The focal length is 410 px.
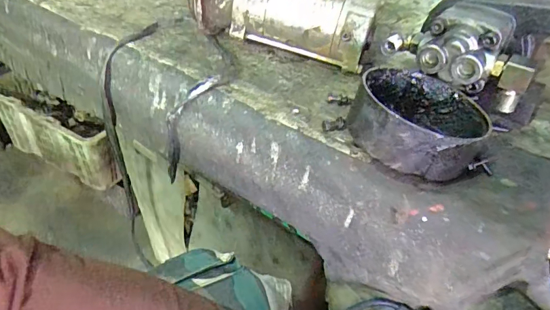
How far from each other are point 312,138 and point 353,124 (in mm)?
50

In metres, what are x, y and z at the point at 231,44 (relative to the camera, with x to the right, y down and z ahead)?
(-0.054, -0.139, 0.513)

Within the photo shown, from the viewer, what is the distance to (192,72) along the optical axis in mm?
461

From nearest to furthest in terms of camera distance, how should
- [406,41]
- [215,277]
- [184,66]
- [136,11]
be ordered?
[215,277]
[406,41]
[184,66]
[136,11]

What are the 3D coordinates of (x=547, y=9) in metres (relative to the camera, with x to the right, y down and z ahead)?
(0.249, -0.132, 0.373)

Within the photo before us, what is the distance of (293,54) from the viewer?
501 mm

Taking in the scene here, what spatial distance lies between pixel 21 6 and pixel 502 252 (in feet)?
2.161

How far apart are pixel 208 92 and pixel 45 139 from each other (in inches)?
24.69

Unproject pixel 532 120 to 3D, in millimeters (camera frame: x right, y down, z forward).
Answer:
(277, -37, 440)

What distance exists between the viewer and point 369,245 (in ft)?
1.200

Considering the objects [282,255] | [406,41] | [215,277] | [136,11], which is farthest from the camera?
[136,11]

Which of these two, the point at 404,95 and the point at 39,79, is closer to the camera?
the point at 404,95

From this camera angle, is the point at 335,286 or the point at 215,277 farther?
the point at 335,286

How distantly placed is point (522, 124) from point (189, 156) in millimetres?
365

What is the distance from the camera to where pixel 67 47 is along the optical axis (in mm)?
531

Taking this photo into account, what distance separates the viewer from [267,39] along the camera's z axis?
19.13 inches

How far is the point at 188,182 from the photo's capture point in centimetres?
62.5

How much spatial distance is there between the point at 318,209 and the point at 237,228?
20.3 cm

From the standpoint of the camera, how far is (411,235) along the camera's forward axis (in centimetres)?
34.4

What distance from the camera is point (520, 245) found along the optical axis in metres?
0.304

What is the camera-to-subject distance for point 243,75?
0.464 m

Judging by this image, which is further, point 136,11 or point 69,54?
point 136,11

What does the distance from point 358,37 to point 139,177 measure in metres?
0.425
